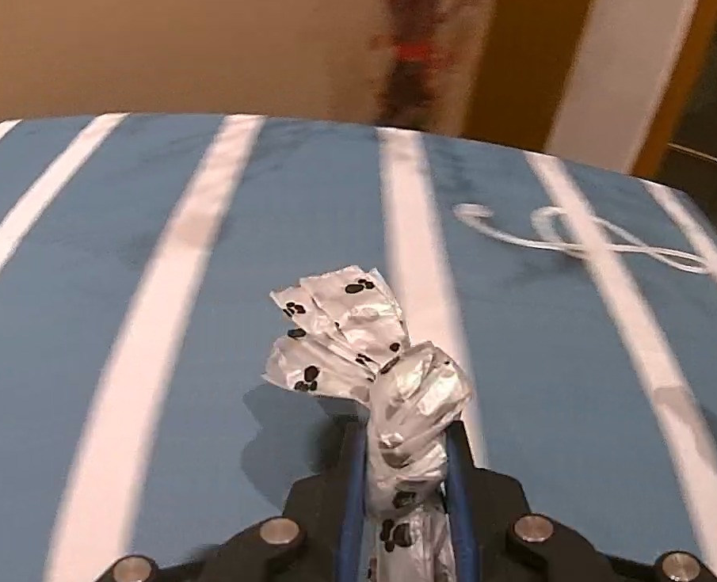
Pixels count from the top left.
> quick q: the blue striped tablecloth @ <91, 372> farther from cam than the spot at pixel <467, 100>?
No
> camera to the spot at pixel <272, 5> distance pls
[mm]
Roughly 678 millimetres.
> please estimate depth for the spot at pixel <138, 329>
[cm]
Its depth is about 21.3 centimetres.
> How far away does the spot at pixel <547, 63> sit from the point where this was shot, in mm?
Around 711 millimetres.
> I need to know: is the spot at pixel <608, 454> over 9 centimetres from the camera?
Yes
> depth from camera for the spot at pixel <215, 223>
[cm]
Somewhere near 27.8 centimetres.
